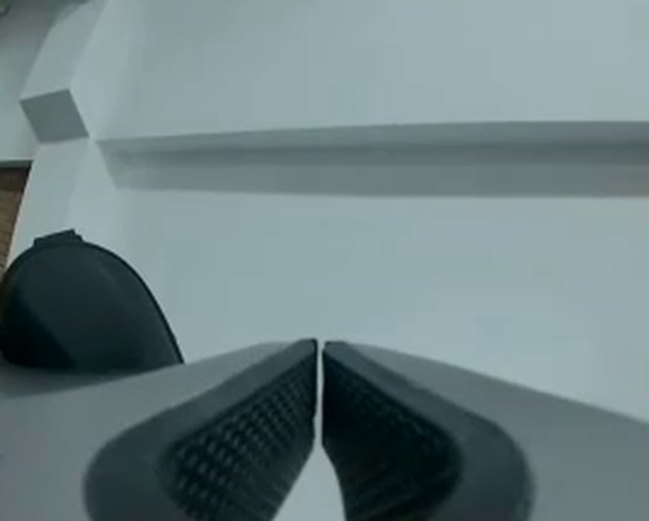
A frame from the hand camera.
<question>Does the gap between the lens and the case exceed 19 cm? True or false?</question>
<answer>False.</answer>
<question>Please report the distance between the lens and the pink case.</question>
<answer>I don't see a pink case.</answer>
